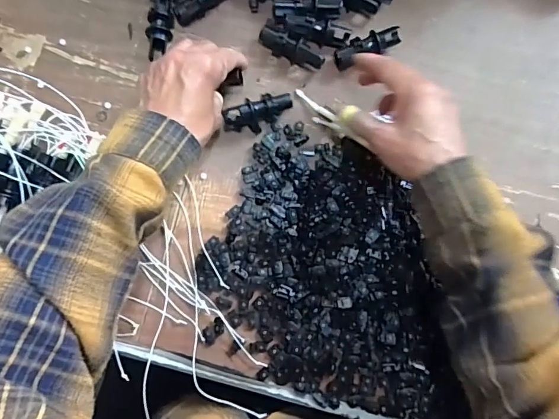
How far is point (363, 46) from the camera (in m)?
0.402
